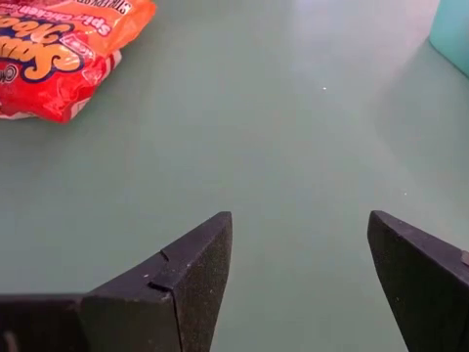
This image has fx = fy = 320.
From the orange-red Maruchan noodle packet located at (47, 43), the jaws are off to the right as seen in the photo.
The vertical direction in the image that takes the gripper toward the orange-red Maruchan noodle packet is up.
